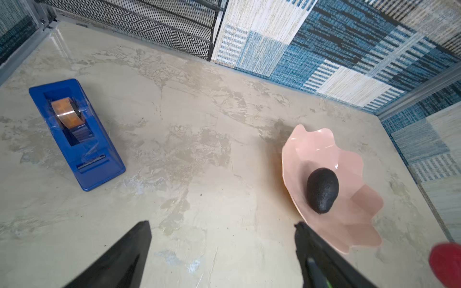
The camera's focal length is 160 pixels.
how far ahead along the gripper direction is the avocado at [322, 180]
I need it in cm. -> 20.1cm.
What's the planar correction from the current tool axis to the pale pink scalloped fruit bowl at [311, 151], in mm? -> Right 228mm; down 126mm.
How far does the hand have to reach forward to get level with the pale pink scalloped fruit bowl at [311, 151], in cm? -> 29.8cm.
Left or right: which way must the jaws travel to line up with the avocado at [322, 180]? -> Right.
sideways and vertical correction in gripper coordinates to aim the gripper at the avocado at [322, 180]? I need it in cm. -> Right 20.6cm; down 13.4cm.
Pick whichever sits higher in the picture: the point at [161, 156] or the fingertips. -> The point at [161, 156].
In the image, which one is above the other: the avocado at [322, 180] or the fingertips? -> The avocado at [322, 180].
